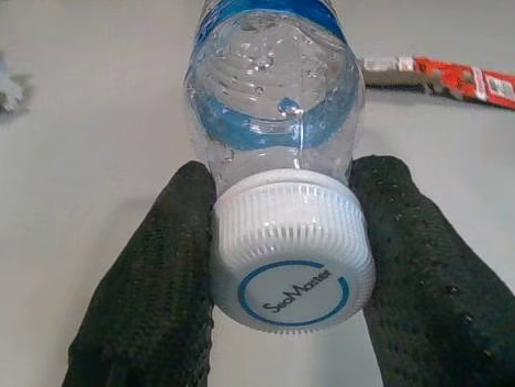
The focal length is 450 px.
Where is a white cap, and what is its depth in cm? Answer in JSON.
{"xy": [292, 265], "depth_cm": 7.2}
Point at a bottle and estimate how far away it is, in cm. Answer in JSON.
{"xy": [276, 88], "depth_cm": 10.6}
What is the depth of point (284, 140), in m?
0.096
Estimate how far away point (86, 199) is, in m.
0.234
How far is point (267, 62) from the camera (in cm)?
11.2
